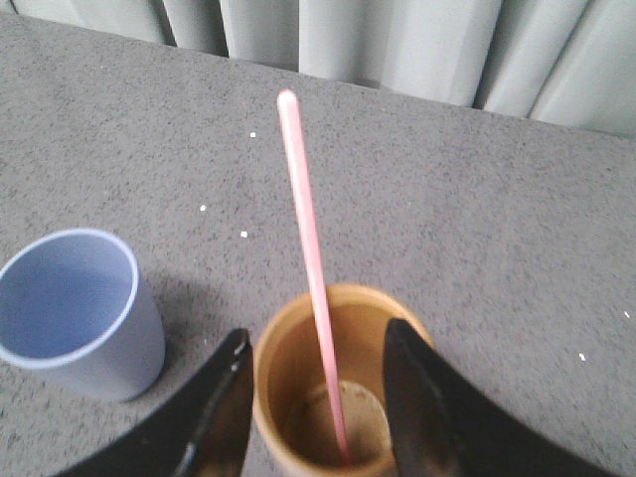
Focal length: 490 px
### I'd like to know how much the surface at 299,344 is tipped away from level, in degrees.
85

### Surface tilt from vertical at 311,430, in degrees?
85

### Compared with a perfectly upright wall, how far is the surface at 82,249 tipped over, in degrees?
10

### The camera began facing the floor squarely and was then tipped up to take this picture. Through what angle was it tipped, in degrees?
34

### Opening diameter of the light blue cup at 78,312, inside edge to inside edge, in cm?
7

